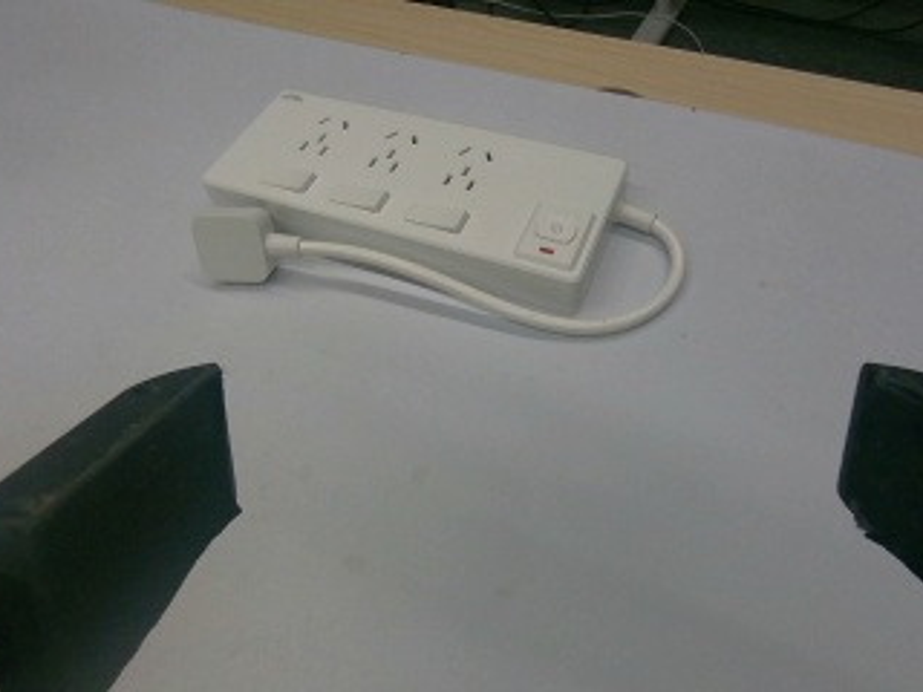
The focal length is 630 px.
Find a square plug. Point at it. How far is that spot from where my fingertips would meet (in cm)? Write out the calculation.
Where the fingertips would meet: pixel (524, 381), depth: about 11.2 cm
Square plug: pixel (232, 249), depth: about 31.0 cm
Forward = object depth - fingertip depth = 31.0 - 11.2 = 19.8 cm
Right of the fingertips: about -12.9 cm
Down from the fingertips: about -5.4 cm
Distance = sqrt(forward^2 + right^2 + down^2) = sqrt(19.8^2 + (-12.9)^2 + (-5.4)^2) = 24.2 cm
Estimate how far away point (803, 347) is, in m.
0.28
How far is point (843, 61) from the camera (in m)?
1.44
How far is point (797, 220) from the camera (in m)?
0.32
